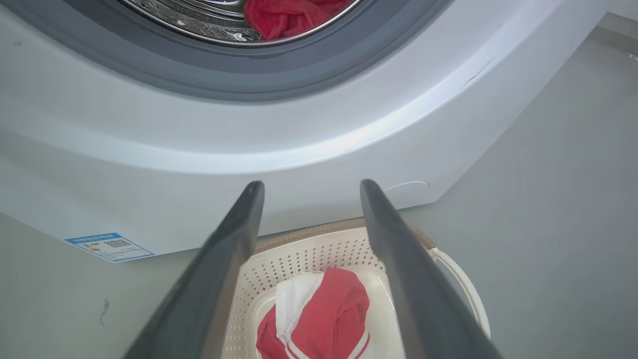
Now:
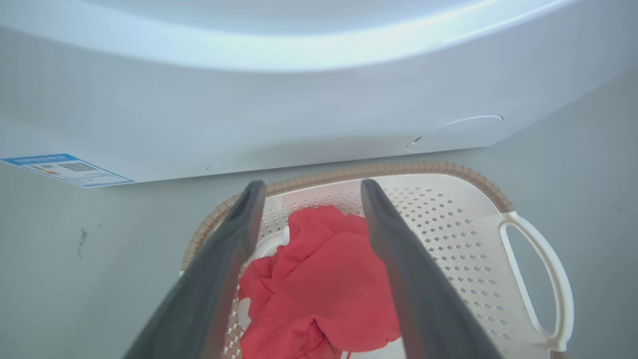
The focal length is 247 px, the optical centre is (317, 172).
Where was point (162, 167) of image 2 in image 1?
[180, 240]
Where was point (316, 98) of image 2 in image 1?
[288, 183]
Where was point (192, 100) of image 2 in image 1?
[211, 190]
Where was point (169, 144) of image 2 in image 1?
[190, 221]
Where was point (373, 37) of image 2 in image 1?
[315, 148]
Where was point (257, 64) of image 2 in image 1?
[251, 168]
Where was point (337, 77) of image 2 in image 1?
[298, 170]
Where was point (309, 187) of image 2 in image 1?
[289, 243]
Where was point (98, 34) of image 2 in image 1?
[166, 160]
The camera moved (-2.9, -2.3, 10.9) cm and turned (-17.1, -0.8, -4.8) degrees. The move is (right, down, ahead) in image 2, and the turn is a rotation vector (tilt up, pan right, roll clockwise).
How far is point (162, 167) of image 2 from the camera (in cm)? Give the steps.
Match in image 1: (180, 240)
Lens distortion: small
Corrected for the turn = (180, 240) rotated by (17.1, 0.8, 4.8) degrees = (186, 153)
Shift in x = 186 - 162 = 24 px
Pixels from centre = 186 - 317 = -131 px
Depth = (focal length * move right - pixels from centre * move ahead) / shift = (247 * (-2.9) - (-131) * 10.9) / 24 = (-716.3 - (-1427.9)) / 24 = 711.6 / 24 = 29.7 cm
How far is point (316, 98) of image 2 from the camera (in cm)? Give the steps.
Match in image 1: (288, 183)
Lens distortion: small
Corrected for the turn = (288, 183) rotated by (17.1, 0.8, 4.8) degrees = (293, 106)
Shift in x = 293 - 316 = -23 px
Pixels from centre = 293 - 317 = -24 px
Depth = (focal length * move right - pixels from centre * move ahead) / shift = (247 * (-2.9) - (-24) * 10.9) / (-23) = (-716.3 - (-261.6)) / (-23) = -454.7 / (-23) = 19.8 cm
